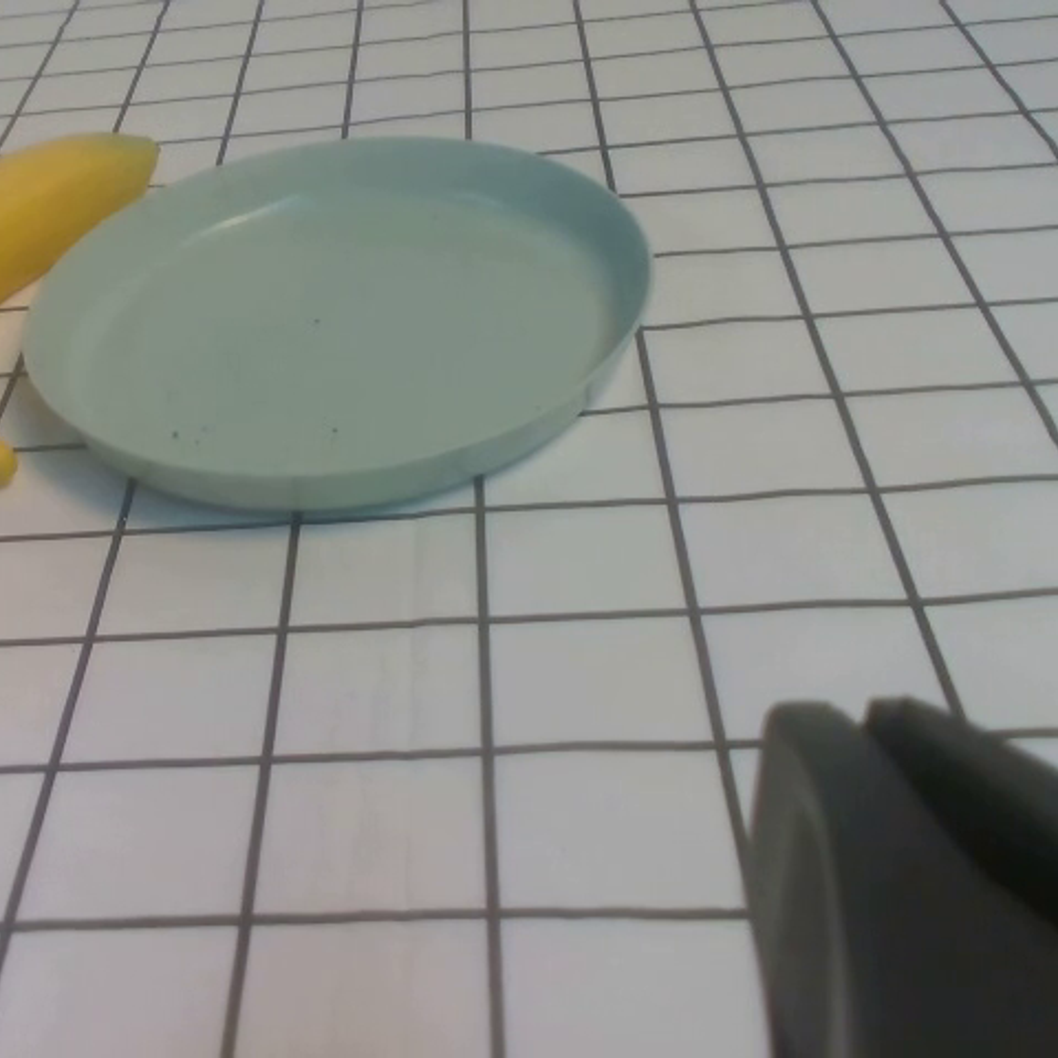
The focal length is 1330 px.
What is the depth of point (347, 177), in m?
0.464
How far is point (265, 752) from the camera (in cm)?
29.2
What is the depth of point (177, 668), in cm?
31.5
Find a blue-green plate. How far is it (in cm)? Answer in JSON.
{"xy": [360, 320], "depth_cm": 40.9}
